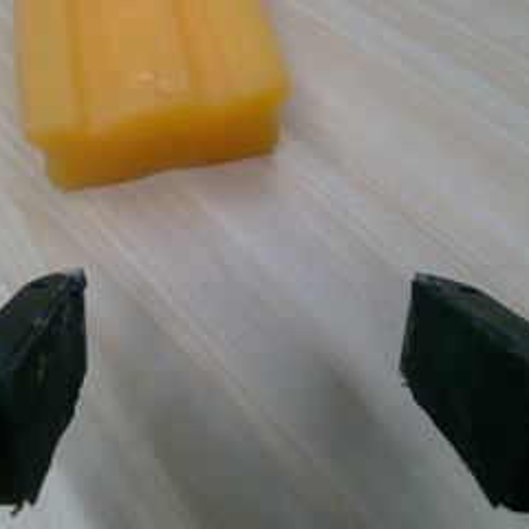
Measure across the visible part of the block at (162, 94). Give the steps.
Actual size ~ 7.1 cm
Opposite edges: (18, 94), (285, 94)
Size in the image = 285 - 18 = 267 px
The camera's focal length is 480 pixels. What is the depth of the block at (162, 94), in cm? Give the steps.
Distance = focal length * actual size / size in the image = 480 * 7.1 / 267 = 12.8 cm
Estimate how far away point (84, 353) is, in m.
0.095
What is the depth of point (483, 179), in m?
0.143
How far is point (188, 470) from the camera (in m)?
0.117
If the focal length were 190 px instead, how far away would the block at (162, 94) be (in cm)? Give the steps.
Distance = focal length * actual size / size in the image = 190 * 7.1 / 267 = 5.1 cm
